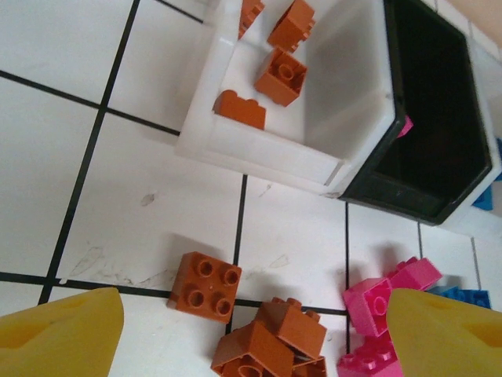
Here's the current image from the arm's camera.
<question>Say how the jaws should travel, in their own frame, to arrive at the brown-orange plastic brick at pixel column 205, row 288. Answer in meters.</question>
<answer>0.026m left / 0.050m down / 0.057m forward</answer>
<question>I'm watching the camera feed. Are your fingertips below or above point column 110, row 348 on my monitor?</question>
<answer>above</answer>
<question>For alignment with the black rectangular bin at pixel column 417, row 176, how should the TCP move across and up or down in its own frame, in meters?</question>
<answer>0.156m right / 0.045m down</answer>
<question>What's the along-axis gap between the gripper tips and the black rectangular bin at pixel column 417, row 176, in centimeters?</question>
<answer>19.9cm</answer>
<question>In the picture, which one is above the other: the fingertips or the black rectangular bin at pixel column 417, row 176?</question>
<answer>the black rectangular bin at pixel column 417, row 176</answer>
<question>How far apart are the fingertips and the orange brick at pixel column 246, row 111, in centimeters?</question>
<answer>13.1cm</answer>
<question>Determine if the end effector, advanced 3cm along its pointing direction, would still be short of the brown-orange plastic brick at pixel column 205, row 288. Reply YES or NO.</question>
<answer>YES</answer>
